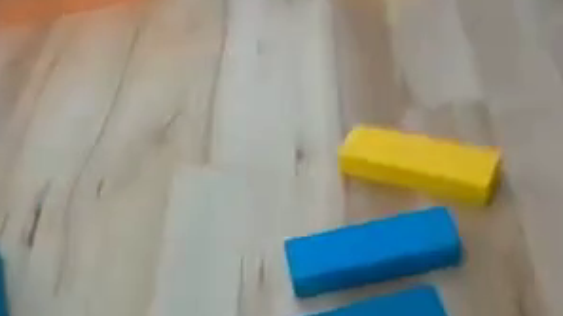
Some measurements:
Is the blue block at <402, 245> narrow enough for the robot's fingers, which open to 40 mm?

yes

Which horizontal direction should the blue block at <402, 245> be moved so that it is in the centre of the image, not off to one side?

left

